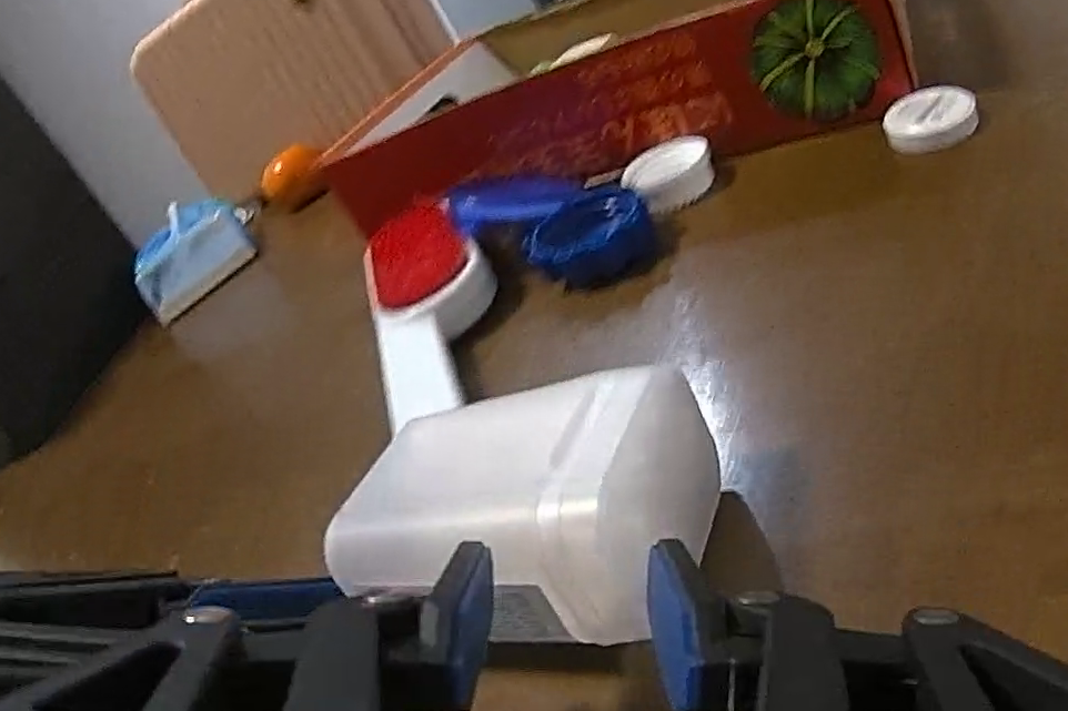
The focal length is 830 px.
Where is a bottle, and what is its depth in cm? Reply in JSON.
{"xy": [533, 510], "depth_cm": 14.7}
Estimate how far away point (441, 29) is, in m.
0.789
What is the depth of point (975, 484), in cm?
17.3
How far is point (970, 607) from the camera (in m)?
0.150
